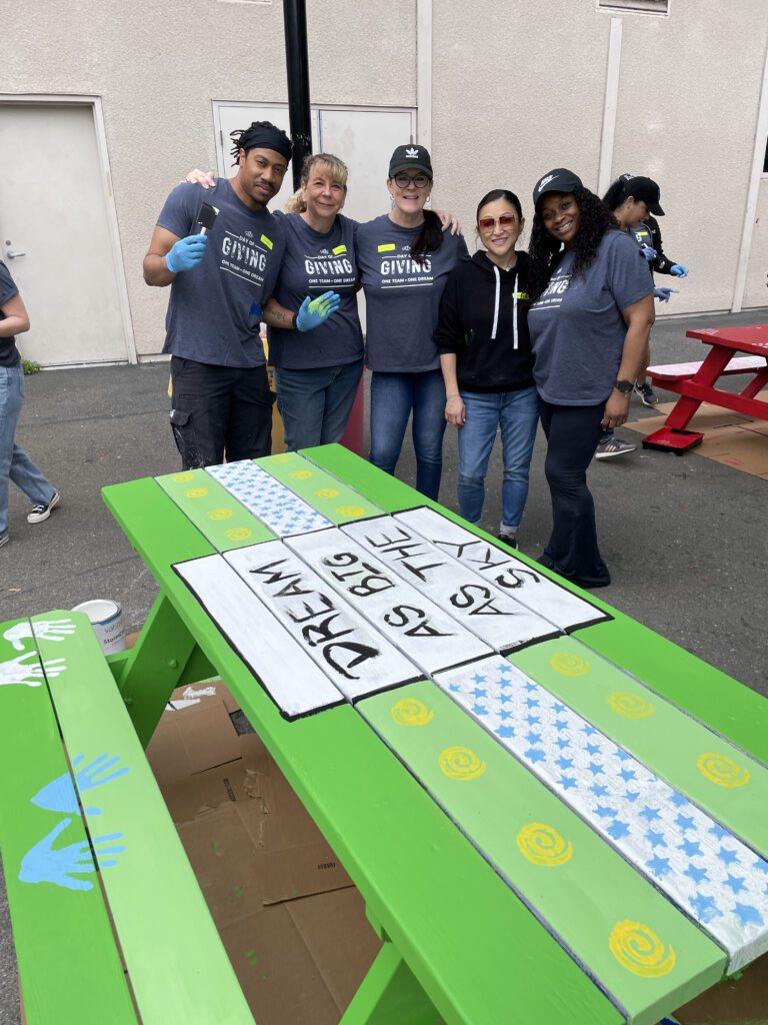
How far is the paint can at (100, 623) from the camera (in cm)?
246.3
